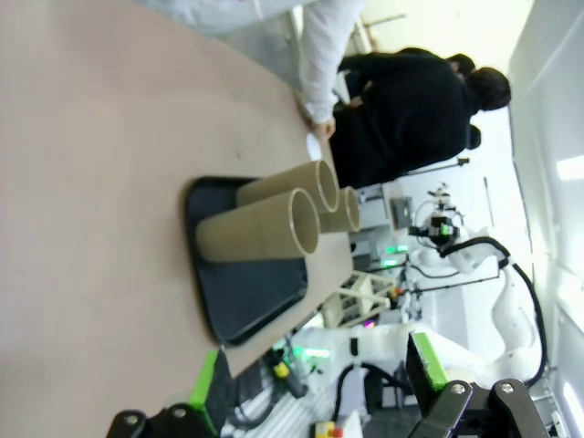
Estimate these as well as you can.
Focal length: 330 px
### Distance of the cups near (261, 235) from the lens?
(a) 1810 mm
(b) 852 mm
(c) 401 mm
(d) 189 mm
(c) 401 mm

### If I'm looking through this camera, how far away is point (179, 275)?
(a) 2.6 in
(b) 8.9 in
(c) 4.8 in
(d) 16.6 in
(d) 16.6 in

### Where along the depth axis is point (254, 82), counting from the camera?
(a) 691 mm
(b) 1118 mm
(a) 691 mm

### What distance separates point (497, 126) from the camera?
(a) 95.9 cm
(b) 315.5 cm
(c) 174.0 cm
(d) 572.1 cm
(b) 315.5 cm

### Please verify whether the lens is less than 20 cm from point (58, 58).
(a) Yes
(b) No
(b) No

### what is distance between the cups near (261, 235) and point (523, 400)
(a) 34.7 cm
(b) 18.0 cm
(a) 34.7 cm

